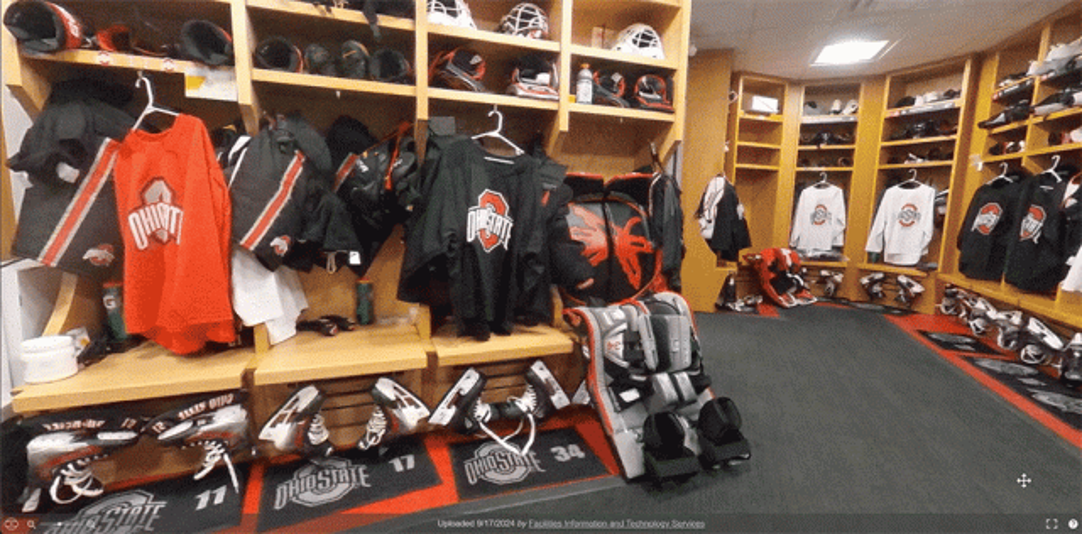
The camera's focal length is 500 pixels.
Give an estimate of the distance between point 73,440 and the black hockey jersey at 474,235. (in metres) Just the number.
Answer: 1.37
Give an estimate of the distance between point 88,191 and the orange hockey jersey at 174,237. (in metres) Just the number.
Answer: 0.29
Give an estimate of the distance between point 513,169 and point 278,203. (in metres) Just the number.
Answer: 0.85
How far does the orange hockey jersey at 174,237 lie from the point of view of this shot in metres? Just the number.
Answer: 1.63
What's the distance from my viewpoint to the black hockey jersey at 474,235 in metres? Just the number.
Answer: 1.84
